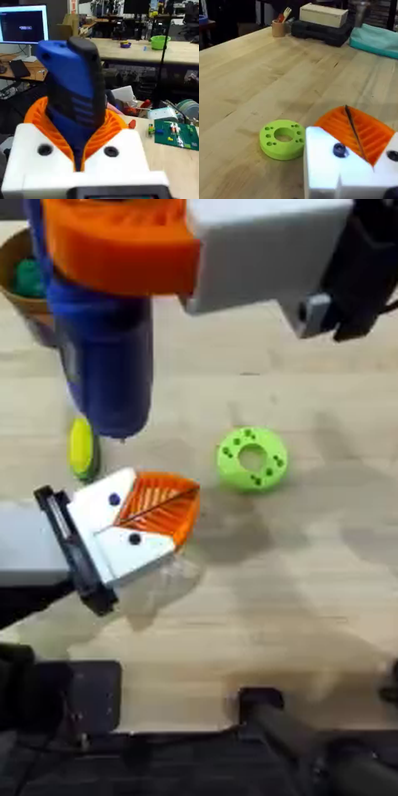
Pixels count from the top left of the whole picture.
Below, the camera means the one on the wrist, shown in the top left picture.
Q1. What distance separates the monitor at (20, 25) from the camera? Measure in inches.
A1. That's 74.0 in.

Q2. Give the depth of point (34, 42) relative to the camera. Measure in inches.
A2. Point (34, 42) sits about 75.7 in away.

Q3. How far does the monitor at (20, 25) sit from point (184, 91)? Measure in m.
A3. Roughly 1.810 m in a straight line.

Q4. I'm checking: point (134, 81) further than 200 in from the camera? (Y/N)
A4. N

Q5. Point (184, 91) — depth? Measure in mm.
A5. Roughly 2274 mm.

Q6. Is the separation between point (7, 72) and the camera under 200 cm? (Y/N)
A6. Y

